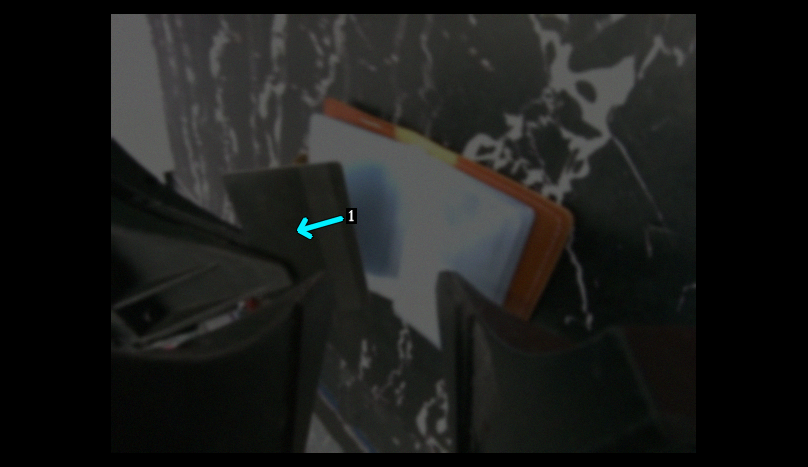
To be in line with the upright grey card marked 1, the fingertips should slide 4 cm left.
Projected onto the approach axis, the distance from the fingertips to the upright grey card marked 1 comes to 3 cm.
